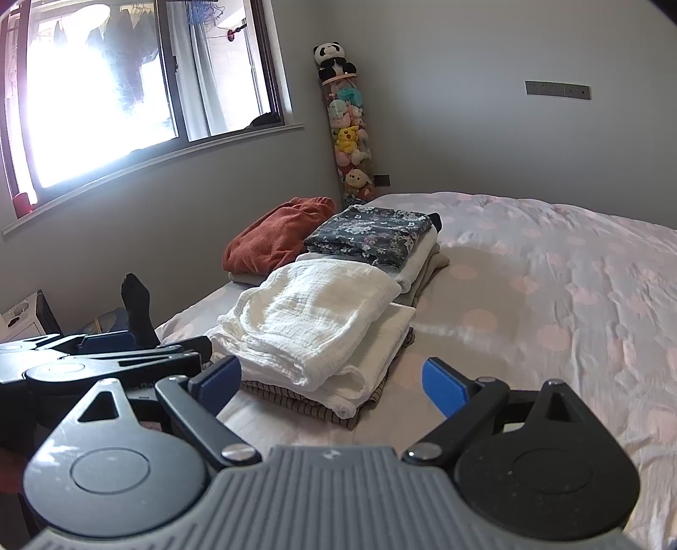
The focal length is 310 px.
### Need depth of the pink-dotted bedspread at (550, 296) from the camera. Report lengths in centimeters. Format: JSON
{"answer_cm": 57}

### please estimate depth for the surface at (86, 290)
Report lengths in centimeters. Format: JSON
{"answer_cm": 111}

### What's the straight distance from the surface at (482, 117) over to the pink-dotted bedspread at (550, 296), in centimeters? Format: JSON
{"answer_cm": 163}

### Between the surface at (374, 86) and the surface at (91, 301), which is further from where the shot was taken? Format: JSON
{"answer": "surface at (374, 86)"}

### Is it more than 270 cm from the camera to the surface at (482, 117)? Format: JSON
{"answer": false}

### Could you check which is nearer to the camera, the surface at (522, 132) or the surface at (493, 328)? Format: JSON
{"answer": "surface at (493, 328)"}

### Compute the depth of the surface at (511, 309) in camera coordinates. Report lengths in centimeters. Format: JSON
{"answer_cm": 56}

### Measure how far the surface at (374, 86) and the surface at (522, 132) are from each other. Report lengths in centimeters. Format: JSON
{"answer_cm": 109}

